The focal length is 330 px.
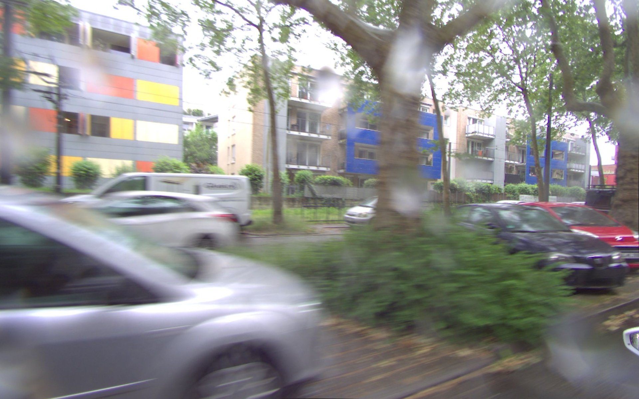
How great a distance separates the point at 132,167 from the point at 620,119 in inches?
1019

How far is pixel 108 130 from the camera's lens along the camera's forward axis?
879 inches

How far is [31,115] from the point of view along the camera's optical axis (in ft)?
66.7

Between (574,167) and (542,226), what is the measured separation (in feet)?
208

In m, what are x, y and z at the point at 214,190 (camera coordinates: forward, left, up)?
(10.35, 3.38, 0.35)

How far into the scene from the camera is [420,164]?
38009mm

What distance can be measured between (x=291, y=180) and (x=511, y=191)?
87.9 ft

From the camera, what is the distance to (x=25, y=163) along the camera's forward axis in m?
17.7

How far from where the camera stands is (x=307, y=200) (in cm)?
2493

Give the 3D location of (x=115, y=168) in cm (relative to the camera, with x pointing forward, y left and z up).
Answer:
(2263, 1423, 220)

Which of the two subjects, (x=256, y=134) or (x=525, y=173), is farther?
(x=525, y=173)

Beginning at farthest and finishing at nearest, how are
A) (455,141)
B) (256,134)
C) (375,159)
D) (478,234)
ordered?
(455,141) > (375,159) > (256,134) > (478,234)

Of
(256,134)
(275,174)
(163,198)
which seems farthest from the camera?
(256,134)

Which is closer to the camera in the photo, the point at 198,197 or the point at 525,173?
the point at 198,197

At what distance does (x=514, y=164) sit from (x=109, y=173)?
1939 inches

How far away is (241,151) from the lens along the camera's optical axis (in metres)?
30.0

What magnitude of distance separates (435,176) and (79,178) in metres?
32.4

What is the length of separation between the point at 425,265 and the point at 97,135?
2677 cm

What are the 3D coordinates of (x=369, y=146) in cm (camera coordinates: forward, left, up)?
(3268, -475, 532)

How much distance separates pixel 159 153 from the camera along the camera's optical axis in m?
23.9

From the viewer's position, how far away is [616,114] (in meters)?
9.62

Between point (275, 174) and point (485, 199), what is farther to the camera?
point (485, 199)

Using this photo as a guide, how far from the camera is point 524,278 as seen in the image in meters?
3.69
